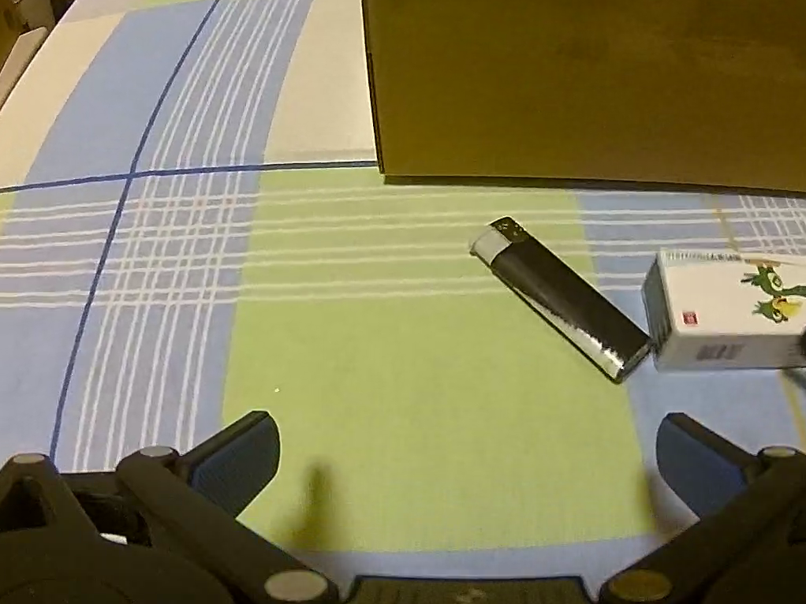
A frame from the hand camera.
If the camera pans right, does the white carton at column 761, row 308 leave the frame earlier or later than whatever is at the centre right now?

later

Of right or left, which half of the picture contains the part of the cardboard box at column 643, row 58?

right

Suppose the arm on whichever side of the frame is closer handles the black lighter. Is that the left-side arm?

no

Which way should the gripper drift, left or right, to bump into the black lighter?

right

